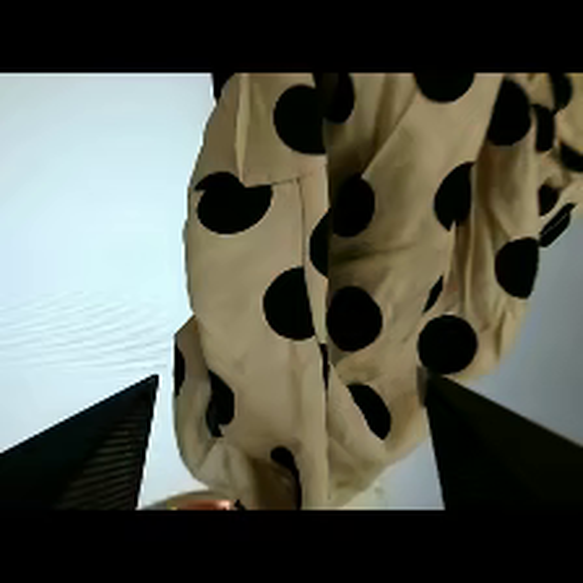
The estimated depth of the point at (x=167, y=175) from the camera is 10.8 inches.
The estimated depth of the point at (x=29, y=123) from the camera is 10.3 inches.
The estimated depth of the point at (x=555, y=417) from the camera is 12.5 inches.
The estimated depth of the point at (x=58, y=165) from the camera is 10.4 inches.
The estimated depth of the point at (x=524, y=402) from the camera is 12.3 inches.
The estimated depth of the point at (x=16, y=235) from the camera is 10.4 inches.
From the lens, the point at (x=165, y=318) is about 10.9 inches away.
